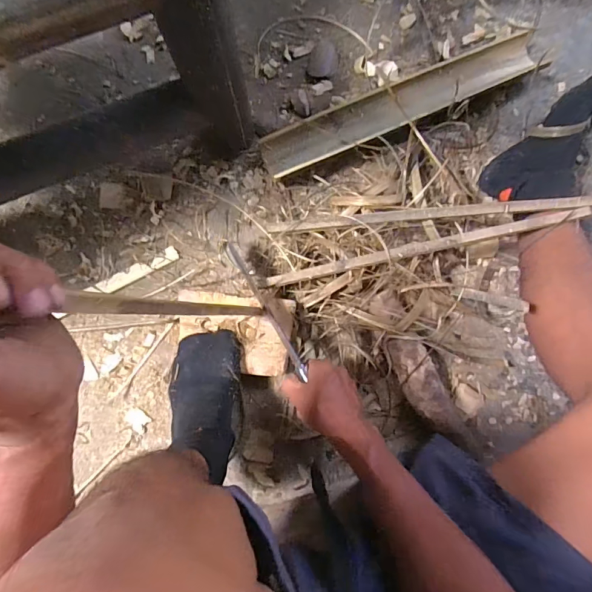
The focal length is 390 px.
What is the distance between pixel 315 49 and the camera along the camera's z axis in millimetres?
644

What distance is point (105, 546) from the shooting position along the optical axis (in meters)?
0.13

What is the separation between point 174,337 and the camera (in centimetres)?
61.5

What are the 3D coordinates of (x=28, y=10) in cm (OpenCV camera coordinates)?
(-19.4, -20.7, 28.6)

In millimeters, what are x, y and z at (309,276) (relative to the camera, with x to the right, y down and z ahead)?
(20, -28, 569)

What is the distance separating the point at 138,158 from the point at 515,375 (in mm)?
682

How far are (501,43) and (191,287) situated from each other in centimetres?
63.0

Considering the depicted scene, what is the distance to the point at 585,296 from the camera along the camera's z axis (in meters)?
0.46

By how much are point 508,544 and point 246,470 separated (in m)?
0.35

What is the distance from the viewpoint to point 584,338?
437mm

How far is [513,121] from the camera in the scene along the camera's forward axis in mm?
645

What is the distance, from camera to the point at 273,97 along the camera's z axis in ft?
2.08

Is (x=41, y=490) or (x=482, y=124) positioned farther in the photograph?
(x=482, y=124)

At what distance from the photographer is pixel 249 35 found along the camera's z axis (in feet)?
2.10

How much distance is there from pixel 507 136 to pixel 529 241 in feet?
0.67

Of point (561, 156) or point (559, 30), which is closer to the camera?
point (561, 156)

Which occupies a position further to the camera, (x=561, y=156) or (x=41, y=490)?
(x=561, y=156)

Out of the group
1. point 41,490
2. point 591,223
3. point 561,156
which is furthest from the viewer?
point 591,223

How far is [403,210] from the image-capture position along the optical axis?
568 mm

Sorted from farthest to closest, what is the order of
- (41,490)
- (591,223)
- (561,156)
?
(591,223) → (561,156) → (41,490)

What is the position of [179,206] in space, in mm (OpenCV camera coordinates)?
(-184, -142, 621)

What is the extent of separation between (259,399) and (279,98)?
0.48 meters

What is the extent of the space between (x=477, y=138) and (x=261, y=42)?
38.8 cm
